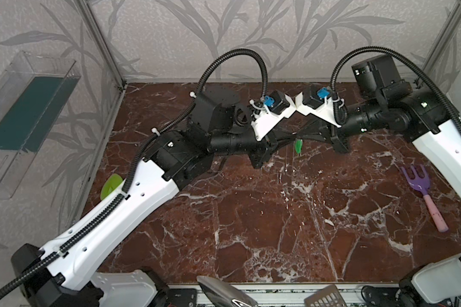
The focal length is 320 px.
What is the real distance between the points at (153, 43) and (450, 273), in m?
1.064
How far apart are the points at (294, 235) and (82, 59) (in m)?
0.859
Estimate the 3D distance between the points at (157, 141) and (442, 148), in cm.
42.3
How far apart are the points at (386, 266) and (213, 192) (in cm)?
51.0
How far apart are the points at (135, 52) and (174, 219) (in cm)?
63.1
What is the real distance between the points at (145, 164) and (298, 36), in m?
0.807
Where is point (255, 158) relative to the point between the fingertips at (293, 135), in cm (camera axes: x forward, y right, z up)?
-6.0, -7.8, -3.6
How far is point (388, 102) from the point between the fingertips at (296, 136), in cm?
20.3
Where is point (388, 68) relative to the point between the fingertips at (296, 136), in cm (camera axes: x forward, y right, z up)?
-12.9, 13.8, 12.4
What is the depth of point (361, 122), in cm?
56.6
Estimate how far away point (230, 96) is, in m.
0.515
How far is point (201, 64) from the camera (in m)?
1.229
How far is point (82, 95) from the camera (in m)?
1.034
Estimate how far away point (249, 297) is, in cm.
77.8
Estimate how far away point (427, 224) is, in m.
0.891
